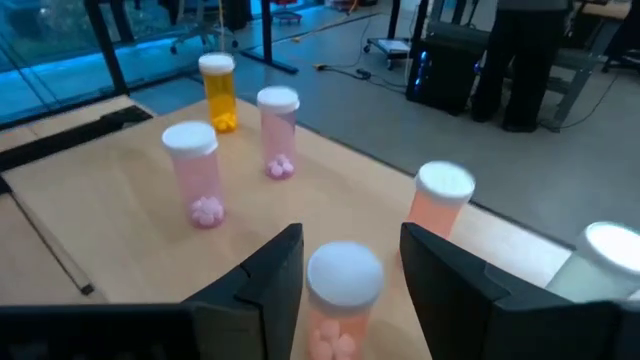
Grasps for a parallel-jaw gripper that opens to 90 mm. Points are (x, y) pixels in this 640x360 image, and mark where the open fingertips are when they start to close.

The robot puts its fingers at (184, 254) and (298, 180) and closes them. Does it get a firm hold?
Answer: No

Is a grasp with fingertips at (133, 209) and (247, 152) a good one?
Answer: Yes

